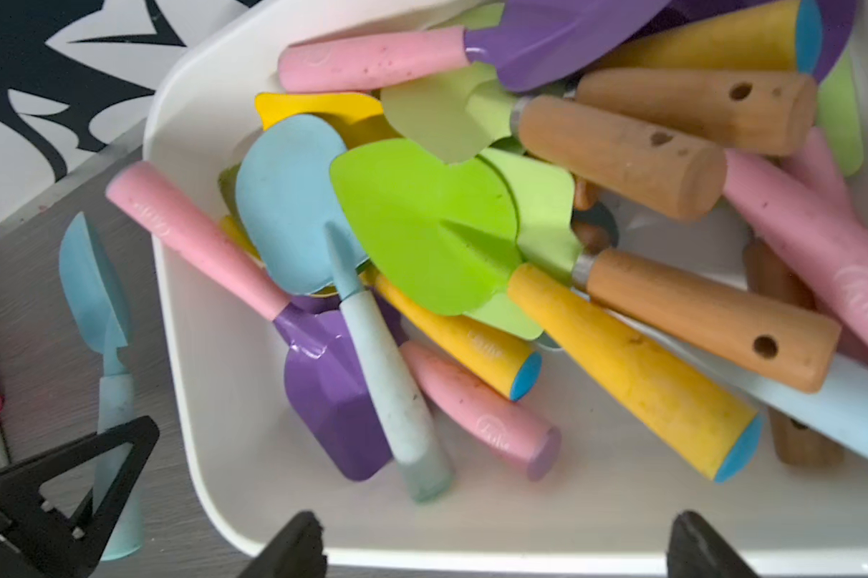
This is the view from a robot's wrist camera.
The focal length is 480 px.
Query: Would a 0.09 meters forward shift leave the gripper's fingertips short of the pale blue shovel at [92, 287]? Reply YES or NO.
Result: YES
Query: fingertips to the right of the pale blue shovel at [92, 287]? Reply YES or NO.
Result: YES
